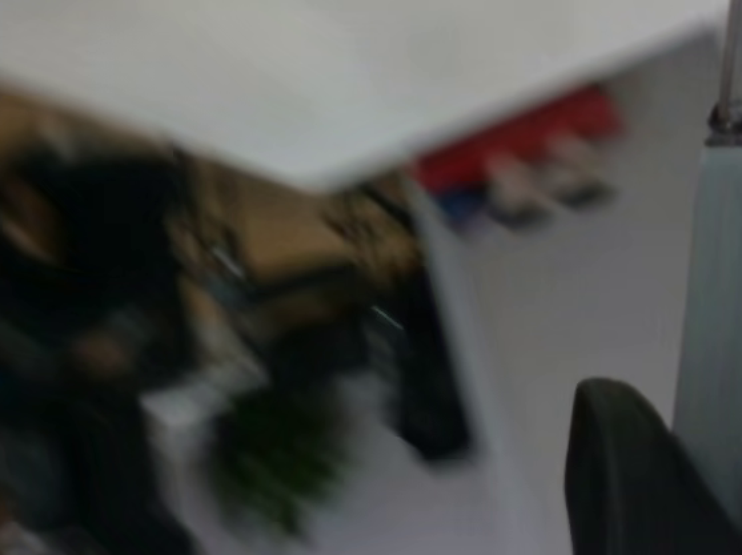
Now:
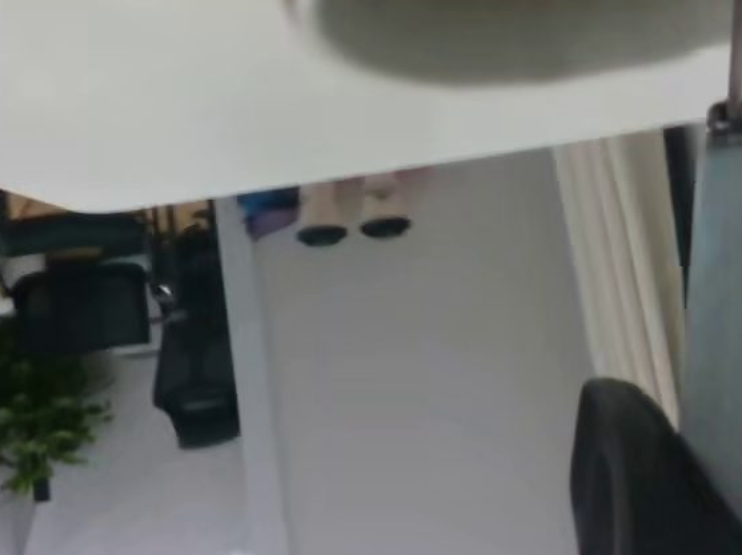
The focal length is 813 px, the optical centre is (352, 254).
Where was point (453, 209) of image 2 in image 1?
[648, 164]
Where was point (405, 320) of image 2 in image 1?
[626, 282]
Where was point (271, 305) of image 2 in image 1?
[492, 298]
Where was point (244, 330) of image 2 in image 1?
[473, 326]
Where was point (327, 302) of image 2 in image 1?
[544, 283]
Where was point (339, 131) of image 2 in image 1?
[481, 47]
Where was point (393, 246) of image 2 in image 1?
[596, 215]
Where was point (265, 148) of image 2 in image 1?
[426, 80]
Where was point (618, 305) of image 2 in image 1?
out of view
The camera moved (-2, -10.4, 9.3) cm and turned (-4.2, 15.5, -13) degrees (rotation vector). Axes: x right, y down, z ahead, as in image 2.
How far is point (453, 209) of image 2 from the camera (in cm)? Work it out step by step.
Match in image 1: (648, 164)
Lens distortion: small
Without the rotation = (648, 164) rotated by (4.2, -15.5, 13) degrees = (437, 152)
Parallax in y = 152 − 209 = -57 px
Pixels from centre = 152 − 254 = -102 px
Depth = (focal length × move down − pixels from centre × move ahead) ÷ parallax = (813 × (-10.4) − (-102) × 9.3) ÷ (-57) = (-8455.2 − (-948.6)) ÷ (-57) = -7506.6 ÷ (-57) = 131.7 cm
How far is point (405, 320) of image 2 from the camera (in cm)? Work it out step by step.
Match in image 1: (626, 282)
Lens distortion: small
Without the rotation = (626, 282) rotated by (4.2, -15.5, 13) degrees = (392, 256)
Parallax in y = 256 − 320 = -64 px
Pixels from centre = 256 − 254 = 2 px
Depth = (focal length × move down − pixels from centre × move ahead) ÷ parallax = (813 × (-10.4) − 2 × 9.3) ÷ (-64) = (-8455.2 − 18.6) ÷ (-64) = -8473.8 ÷ (-64) = 132.4 cm
